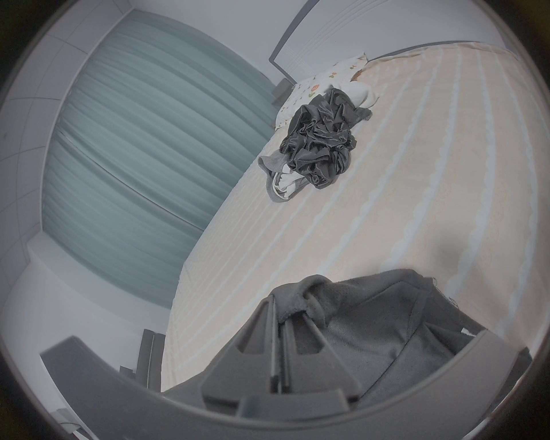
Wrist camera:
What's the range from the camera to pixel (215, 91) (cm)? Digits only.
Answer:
105.3
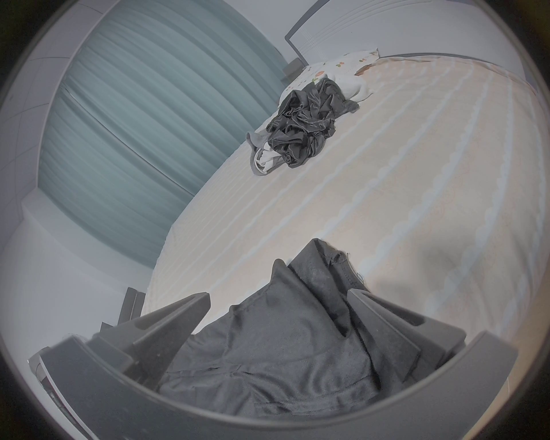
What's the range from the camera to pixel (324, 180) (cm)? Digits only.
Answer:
25.8
